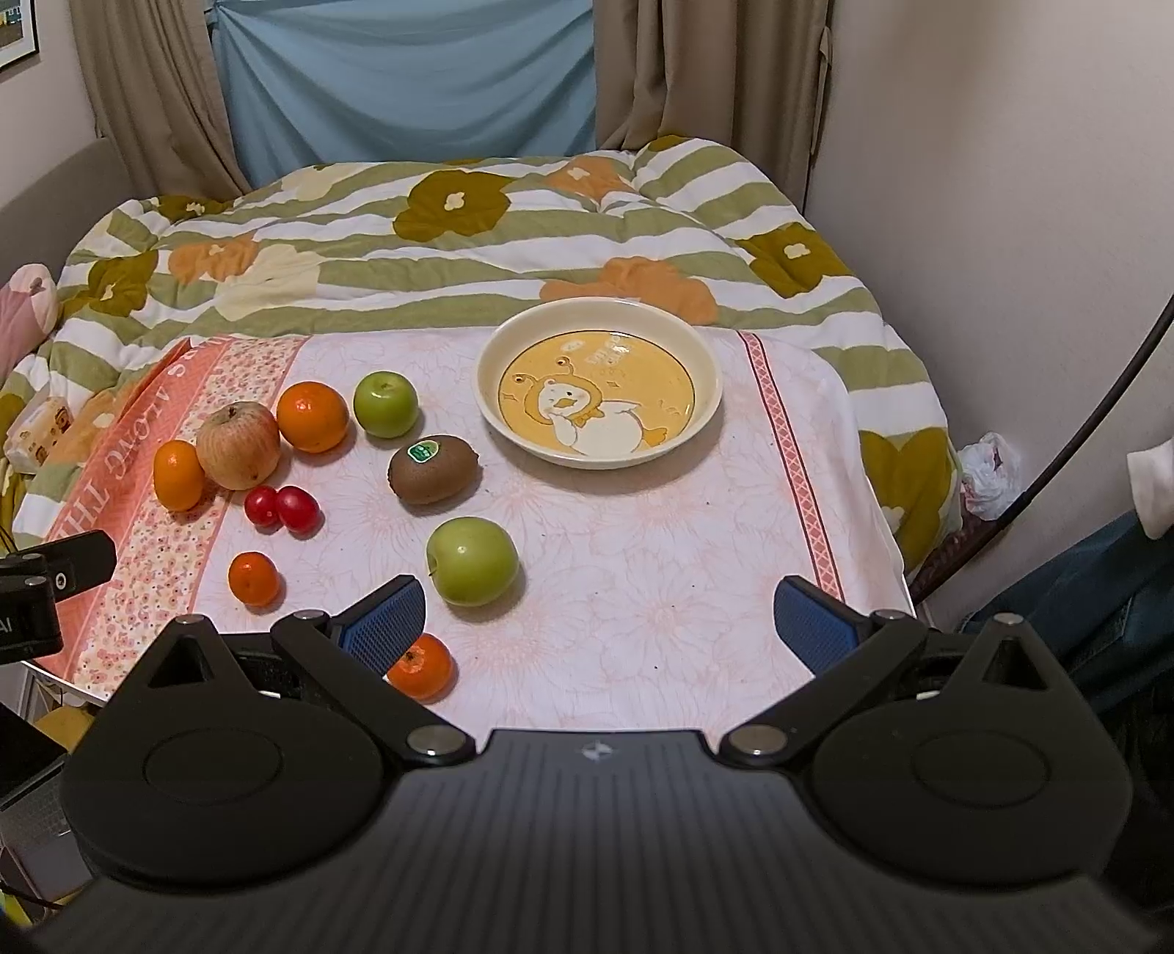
Fingers open to 5.6cm. Is the kiwi too wide for them?

no

Camera directions only: what left/right, up/down and forward/back move takes the cream plate at (588,382) to the kiwi at (434,468)? Measure in cm. A rough figure will do. Positive means right and down and forward.

(-10, 7, -10)

